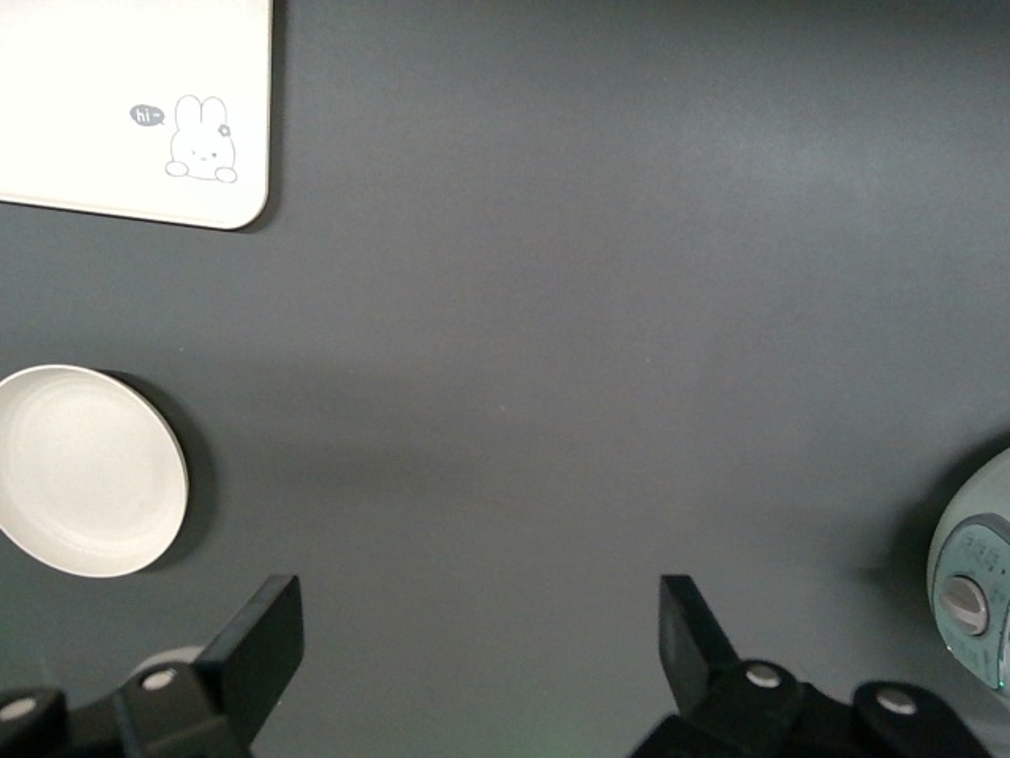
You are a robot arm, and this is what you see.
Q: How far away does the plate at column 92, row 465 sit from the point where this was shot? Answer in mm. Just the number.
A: 555
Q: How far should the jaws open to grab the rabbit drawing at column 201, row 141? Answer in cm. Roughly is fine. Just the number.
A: 5
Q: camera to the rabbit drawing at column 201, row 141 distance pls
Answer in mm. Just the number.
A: 480
